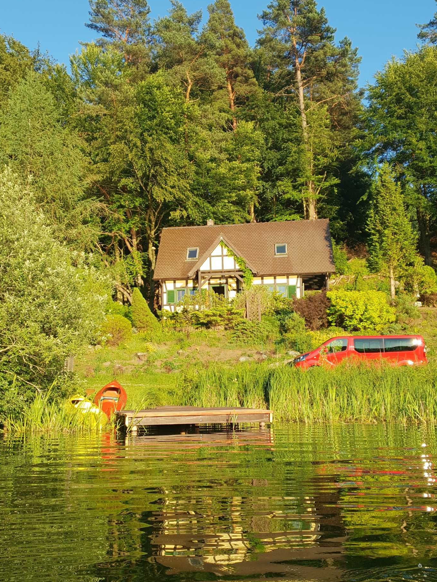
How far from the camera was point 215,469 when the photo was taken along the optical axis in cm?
892

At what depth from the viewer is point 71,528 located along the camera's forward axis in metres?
5.51

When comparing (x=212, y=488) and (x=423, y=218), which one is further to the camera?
(x=423, y=218)

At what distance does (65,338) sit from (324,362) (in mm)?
9267

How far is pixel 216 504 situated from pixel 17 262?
1188 cm

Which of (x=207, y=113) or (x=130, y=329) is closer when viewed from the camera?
(x=130, y=329)

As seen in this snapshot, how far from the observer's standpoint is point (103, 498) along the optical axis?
682 cm

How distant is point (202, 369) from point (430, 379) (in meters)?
10.1

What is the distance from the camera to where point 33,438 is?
14.3 meters

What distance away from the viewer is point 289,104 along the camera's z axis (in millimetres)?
52528

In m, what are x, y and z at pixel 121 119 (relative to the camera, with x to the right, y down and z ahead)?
(-6.13, -10.86, 41.85)

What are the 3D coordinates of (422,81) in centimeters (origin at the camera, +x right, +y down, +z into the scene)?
(1417, -1458, 4600)

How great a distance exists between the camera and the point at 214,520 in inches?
222

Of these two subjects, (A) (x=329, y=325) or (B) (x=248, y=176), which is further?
(B) (x=248, y=176)

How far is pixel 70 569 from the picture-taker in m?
4.33

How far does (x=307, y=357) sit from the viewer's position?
2283 cm

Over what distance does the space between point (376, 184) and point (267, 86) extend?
1778 cm

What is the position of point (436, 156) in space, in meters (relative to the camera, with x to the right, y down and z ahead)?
(15.02, -9.31, 45.98)

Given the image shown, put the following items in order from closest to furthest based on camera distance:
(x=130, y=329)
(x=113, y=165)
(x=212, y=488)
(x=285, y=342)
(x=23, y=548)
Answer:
(x=23, y=548)
(x=212, y=488)
(x=285, y=342)
(x=130, y=329)
(x=113, y=165)

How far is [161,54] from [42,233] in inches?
1413

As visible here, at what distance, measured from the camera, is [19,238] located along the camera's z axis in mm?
17511

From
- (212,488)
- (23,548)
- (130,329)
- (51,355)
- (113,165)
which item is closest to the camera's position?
(23,548)

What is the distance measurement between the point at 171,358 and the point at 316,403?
13155mm
